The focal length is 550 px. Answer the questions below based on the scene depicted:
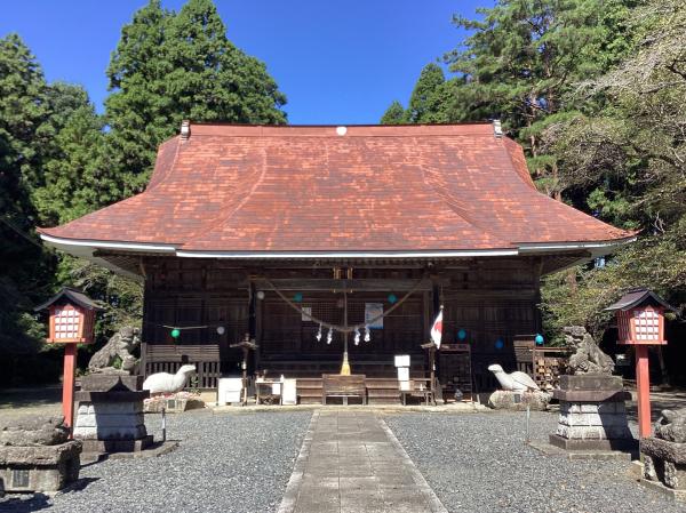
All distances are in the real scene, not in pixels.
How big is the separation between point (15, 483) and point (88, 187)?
19056 mm

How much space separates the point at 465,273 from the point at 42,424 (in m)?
9.54

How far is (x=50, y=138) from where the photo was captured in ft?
70.3

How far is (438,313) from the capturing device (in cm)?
1168

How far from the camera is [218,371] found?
1252cm

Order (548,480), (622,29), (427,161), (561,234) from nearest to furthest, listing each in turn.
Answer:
1. (548,480)
2. (561,234)
3. (427,161)
4. (622,29)

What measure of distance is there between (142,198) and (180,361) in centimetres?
413

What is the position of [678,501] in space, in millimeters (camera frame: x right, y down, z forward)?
(2972, 2167, 4840)

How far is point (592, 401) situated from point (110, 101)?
2191 cm

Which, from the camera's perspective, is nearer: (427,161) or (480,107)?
(427,161)

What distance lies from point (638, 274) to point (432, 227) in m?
4.08

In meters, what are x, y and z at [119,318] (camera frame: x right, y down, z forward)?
(-8.23, 2.27, 20.12)

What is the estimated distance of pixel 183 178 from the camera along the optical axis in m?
14.5

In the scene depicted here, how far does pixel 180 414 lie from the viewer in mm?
10914

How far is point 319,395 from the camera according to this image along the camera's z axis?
39.2 ft

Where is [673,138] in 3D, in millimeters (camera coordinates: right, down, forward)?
(6127, -2180, 10117)

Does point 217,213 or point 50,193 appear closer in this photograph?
point 217,213

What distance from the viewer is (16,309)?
51.0ft

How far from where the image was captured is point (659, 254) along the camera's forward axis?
964cm

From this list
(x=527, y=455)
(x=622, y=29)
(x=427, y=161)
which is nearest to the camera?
(x=527, y=455)

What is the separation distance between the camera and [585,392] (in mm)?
6656

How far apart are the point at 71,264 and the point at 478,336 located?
16.0 m
